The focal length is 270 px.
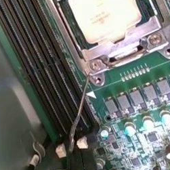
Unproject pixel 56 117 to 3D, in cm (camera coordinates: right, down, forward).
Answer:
(-2.5, 2.8, 23.0)

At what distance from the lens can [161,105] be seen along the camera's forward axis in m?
0.208

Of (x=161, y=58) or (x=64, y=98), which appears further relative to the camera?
(x=64, y=98)

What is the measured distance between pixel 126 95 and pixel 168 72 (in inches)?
1.38

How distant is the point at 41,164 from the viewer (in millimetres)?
218

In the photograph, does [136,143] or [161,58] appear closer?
[161,58]

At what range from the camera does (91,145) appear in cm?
21.8

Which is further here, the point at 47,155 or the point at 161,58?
the point at 47,155

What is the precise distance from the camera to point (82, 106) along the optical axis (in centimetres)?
21.9

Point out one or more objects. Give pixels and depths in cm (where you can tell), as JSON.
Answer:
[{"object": "circuit board", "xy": [162, 87], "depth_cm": 19.7}, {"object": "cpu", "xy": [104, 6], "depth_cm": 18.9}, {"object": "thin wire lever", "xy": [76, 122]}]

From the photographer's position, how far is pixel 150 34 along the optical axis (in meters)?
0.190

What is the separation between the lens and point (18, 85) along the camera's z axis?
23.0 cm

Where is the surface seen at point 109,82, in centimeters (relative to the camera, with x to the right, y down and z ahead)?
(1.9, -0.2, 21.3)

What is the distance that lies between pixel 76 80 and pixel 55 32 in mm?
42

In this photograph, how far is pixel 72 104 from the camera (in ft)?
0.725

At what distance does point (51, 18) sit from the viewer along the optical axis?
209 millimetres

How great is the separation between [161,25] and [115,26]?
3.1 centimetres

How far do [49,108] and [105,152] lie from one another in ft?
0.198
